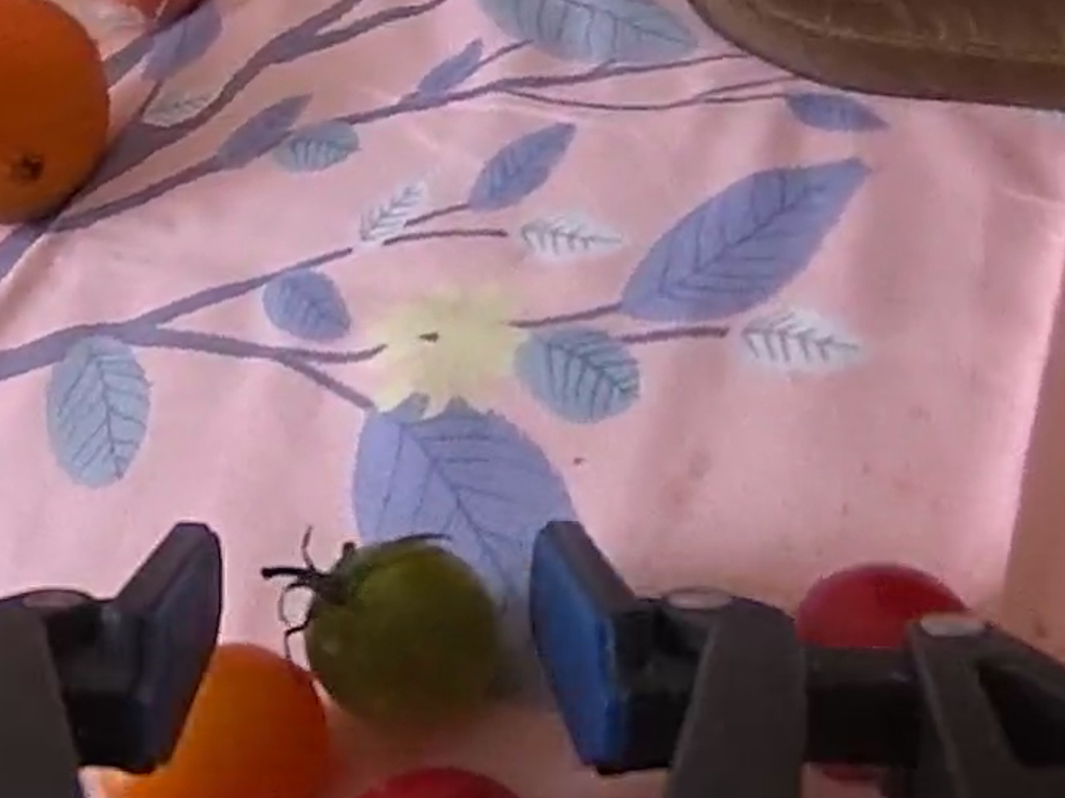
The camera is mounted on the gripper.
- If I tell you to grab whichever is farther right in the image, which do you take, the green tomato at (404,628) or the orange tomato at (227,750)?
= the green tomato
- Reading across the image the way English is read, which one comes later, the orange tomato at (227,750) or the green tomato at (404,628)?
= the green tomato
